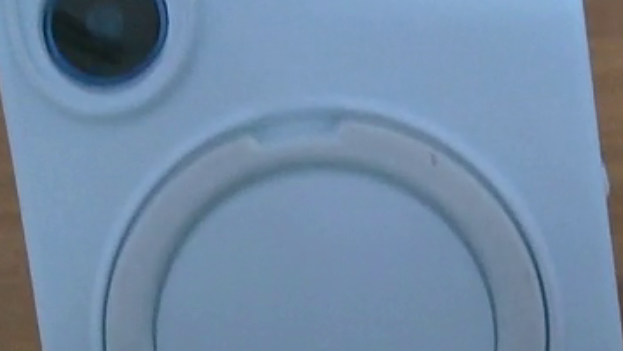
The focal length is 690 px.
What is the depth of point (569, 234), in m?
0.085
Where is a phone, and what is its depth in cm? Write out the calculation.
Position in the image: (294, 63)
Endpoints: (30, 268), (606, 204)
Apparent span = sqrt((606 - 30)^2 + (268 - 204)^2) = 580 px
Real span: about 7.4 cm
Distance from the camera = focal length * real span / apparent span = 690 * 7.4 / 580 = 8.8 cm
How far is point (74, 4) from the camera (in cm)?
8.5
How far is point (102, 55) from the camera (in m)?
0.086
